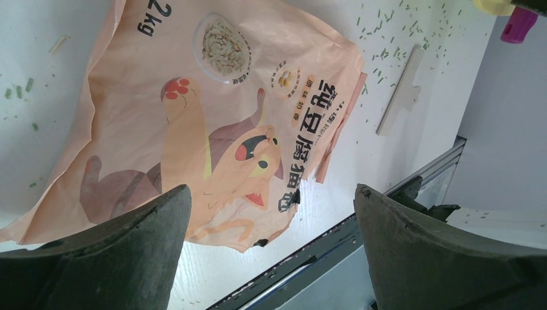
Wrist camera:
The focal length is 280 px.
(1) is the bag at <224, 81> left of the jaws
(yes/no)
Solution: yes
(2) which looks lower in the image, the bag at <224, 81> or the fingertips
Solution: the fingertips
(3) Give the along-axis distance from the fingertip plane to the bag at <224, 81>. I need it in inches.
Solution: approx. 3.8 in
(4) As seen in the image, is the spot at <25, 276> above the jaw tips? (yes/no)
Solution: no
